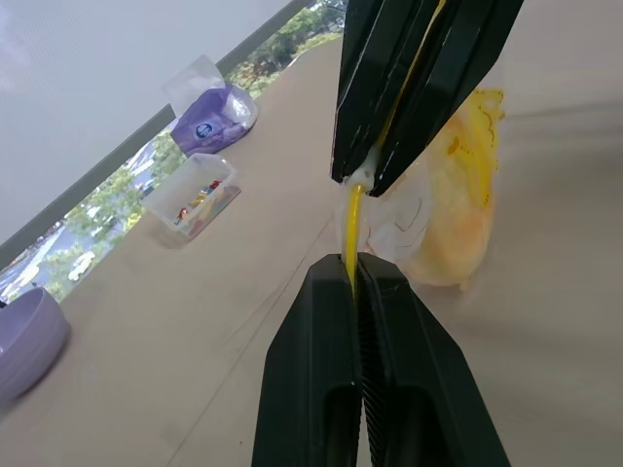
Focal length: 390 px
Query: What's the distance to the spot at (x=367, y=256) from the camera position?
Result: 8.6 centimeters
Query: How much is the distance from the spot at (x=275, y=18) to the spot at (x=192, y=440)?
Result: 87.3 centimeters
Query: Please report the distance between the lens and the spot at (x=179, y=88).
Result: 55.0 centimeters
Query: Does the camera see the spot at (x=395, y=84) at a greater distance than the spot at (x=192, y=440)? Reply YES or NO.
Result: NO
Query: What is the direct line distance between the spot at (x=395, y=84) and the spot at (x=173, y=254)?
Result: 34.8 centimeters
Query: The spot at (x=353, y=17) to the spot at (x=179, y=88), how far?
Result: 53.4 centimeters
Query: The spot at (x=173, y=254) is how far from the camera?
Result: 38.8 centimeters
